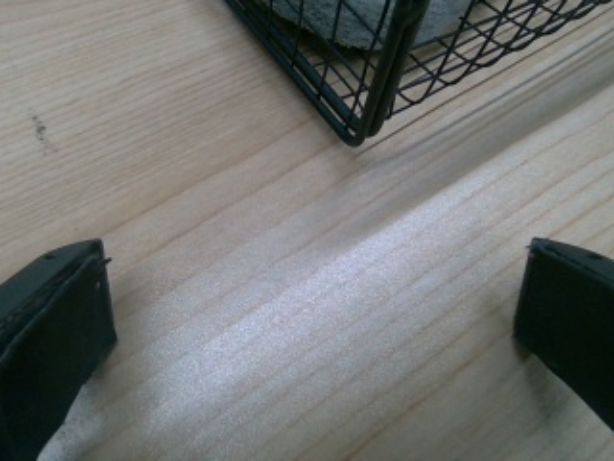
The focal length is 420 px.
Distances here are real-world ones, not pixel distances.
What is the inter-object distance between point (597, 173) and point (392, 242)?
0.06m

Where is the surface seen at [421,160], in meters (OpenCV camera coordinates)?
(0.032, -0.020, 0.120)

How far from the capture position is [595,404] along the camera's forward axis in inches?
2.96

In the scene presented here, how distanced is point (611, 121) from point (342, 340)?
0.342 ft

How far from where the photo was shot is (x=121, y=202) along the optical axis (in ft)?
0.35

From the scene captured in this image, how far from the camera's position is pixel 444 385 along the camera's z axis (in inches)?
3.72

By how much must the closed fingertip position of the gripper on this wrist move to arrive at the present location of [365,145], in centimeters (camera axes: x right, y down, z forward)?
(1.7, -3.2, 0.7)

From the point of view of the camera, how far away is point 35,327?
0.06m

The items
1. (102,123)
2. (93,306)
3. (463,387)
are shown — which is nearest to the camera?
(93,306)

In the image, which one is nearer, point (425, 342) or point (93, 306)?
point (93, 306)

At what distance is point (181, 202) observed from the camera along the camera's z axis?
0.11 meters

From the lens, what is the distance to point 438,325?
100mm

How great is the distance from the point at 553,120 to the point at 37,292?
0.457 feet

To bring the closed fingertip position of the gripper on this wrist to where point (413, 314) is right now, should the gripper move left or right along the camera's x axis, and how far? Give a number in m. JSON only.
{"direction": "right", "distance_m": 0.026}

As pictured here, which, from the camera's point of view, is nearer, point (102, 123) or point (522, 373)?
point (522, 373)

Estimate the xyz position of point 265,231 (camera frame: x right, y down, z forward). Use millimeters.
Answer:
(-11, 0, 107)

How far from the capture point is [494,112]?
129mm

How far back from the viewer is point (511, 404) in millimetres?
94

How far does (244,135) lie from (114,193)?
0.04 meters

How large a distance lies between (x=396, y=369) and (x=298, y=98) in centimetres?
8.1

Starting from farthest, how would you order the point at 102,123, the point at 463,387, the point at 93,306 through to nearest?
the point at 102,123, the point at 463,387, the point at 93,306

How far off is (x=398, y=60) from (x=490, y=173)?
2.00 inches

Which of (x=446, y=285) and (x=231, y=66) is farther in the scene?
(x=231, y=66)

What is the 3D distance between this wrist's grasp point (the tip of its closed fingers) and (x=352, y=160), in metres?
0.03

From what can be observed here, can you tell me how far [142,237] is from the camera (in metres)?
0.10

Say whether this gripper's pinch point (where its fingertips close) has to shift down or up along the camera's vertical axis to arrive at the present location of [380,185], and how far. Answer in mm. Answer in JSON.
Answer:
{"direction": "up", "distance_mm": 20}

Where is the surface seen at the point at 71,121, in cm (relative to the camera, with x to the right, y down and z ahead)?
(-7.0, -3.2, 11.7)
